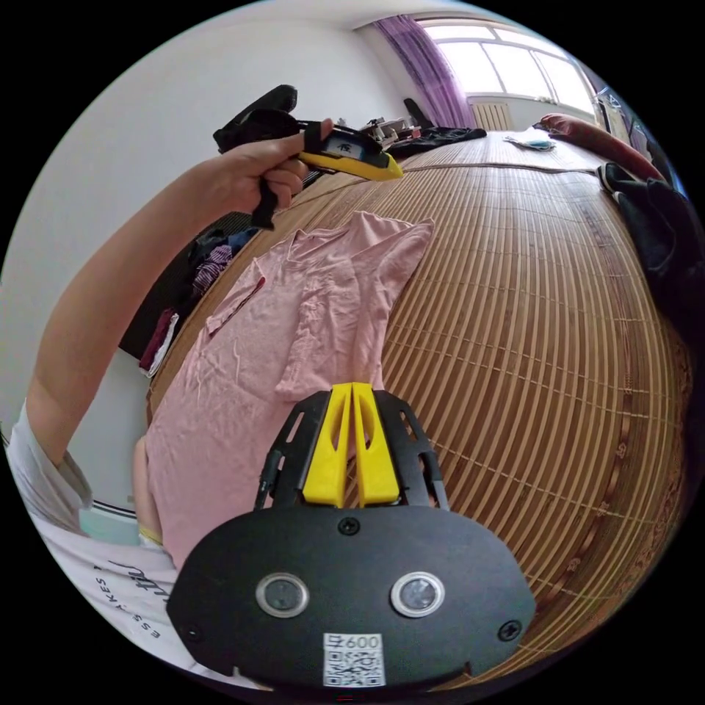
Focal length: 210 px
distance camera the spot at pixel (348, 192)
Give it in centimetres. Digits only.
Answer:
58.7
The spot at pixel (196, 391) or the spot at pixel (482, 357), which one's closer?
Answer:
spot at pixel (482, 357)
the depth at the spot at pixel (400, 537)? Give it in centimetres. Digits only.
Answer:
4.0
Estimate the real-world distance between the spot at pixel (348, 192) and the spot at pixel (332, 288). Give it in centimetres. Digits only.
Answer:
54.2
